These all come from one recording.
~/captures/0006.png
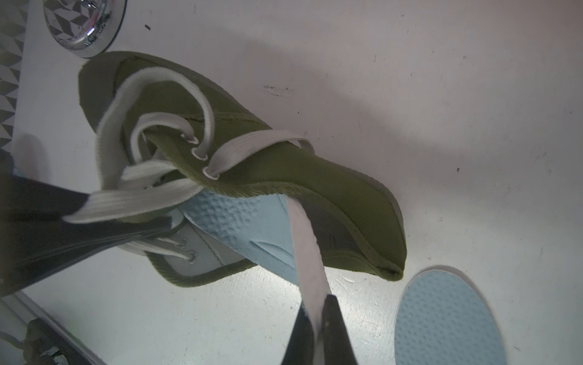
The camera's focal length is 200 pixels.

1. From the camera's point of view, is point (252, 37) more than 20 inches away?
No
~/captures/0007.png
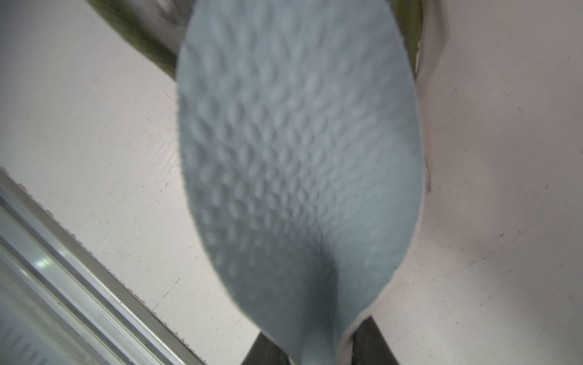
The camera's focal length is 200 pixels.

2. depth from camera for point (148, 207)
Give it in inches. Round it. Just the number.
7
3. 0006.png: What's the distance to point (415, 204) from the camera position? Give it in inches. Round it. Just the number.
7
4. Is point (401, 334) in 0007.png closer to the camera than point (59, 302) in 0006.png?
Yes
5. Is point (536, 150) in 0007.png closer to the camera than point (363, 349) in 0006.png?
Yes
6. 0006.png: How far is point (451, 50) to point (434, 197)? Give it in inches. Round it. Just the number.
5
